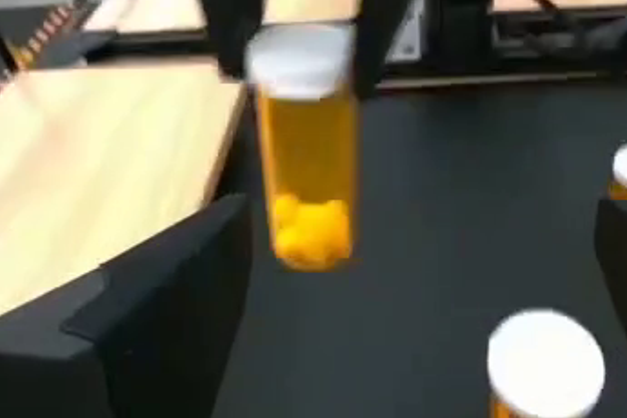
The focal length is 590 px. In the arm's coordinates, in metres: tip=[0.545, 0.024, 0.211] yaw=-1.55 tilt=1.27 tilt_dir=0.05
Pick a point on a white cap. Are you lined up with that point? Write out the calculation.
White cap: at (300, 62)
Going straight down, the gripper lands: below the image
Offset right in the image ≈ -0.022 m
Offset up in the image ≈ 0.031 m
Image right, in the arm's axes = (cos(yaw), sin(yaw)) = (cos(-1.55), sin(-1.55)) = (0.021, -1.000)
Image up, in the arm's axes = (-sin(yaw), cos(yaw)) = (1.000, 0.021)
Move = offset right × image right + offset up × image up = -0.022 × (0.021, -1.000) + 0.031 × (1.000, 0.021) = (0.031, 0.023) m
Goal = tip + move = (0.545, 0.024) + (0.031, 0.023) = (0.576, 0.047) m
Distance to move = √(0.031² + 0.023²) = 0.039 m
Lined up (within 0.02 m)? 0.039 ≥ 0.02, so no
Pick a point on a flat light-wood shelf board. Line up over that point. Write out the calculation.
Flat light-wood shelf board: at (55, 186)
Going straight down, the gripper lands: below the image
Offset right in the image ≈ -0.221 m
Offset up in the image ≈ 0.190 m
Image right, in the arm's axes = (cos(yaw), sin(yaw)) = (cos(-1.55), sin(-1.55)) = (0.021, -1.000)
Image up, in the arm's axes = (-sin(yaw), cos(yaw)) = (1.000, 0.021)
Move = offset right × image right + offset up × image up = -0.221 × (0.021, -1.000) + 0.190 × (1.000, 0.021) = (0.185, 0.225) m
Goal = tip + move = (0.545, 0.024) + (0.185, 0.225) = (0.730, 0.249) m
Distance to move = √(0.185² + 0.225²) = 0.291 m
Already lined up (within 0.02 m)? 0.291 ≥ 0.02, so no
